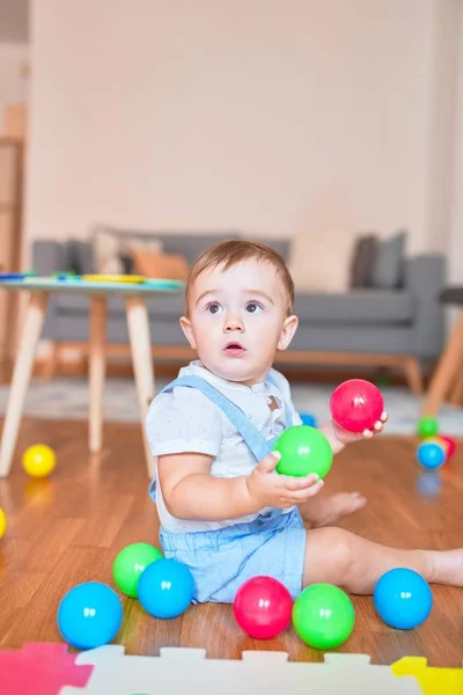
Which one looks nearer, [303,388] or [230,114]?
[303,388]

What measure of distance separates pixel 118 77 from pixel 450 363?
319 centimetres

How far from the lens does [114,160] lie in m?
4.68

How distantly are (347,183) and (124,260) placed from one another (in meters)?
1.65

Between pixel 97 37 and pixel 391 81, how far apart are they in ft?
6.25

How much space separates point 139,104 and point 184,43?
1.58ft

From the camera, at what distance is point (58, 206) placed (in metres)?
4.75

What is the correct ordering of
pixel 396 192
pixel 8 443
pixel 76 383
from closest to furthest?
pixel 8 443
pixel 76 383
pixel 396 192

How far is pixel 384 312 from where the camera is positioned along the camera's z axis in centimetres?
352

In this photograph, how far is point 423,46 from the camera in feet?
14.7

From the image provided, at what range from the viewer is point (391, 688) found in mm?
737

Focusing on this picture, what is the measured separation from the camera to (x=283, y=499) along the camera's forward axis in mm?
779

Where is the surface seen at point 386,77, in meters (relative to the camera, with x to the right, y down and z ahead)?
(0.98, -1.71, 4.52)

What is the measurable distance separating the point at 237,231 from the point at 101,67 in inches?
54.8

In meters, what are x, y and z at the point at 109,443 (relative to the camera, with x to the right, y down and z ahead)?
(-0.36, 0.28, 2.09)

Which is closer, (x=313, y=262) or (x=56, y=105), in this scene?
(x=313, y=262)

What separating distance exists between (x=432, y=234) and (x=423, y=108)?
0.81 meters

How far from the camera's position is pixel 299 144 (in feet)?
15.1

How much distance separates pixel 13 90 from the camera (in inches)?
239

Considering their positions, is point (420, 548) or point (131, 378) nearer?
point (420, 548)

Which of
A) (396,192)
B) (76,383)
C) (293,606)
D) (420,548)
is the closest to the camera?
(293,606)

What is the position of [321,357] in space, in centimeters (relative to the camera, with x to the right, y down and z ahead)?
(46, 5, 363)

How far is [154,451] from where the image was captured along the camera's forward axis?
0.92 m
